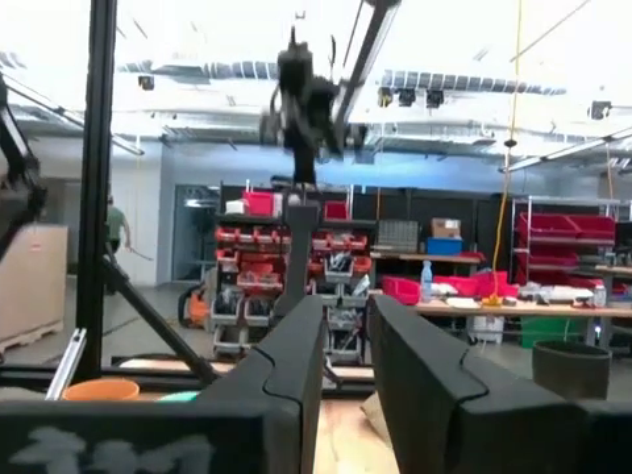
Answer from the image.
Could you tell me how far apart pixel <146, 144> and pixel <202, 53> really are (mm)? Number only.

1926

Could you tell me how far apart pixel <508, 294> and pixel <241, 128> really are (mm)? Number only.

3784

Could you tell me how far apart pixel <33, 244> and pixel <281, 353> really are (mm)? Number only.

4451

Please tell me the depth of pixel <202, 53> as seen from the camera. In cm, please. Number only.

397.7

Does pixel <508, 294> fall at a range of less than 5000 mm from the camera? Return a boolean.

true

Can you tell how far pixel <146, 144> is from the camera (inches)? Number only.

214.5

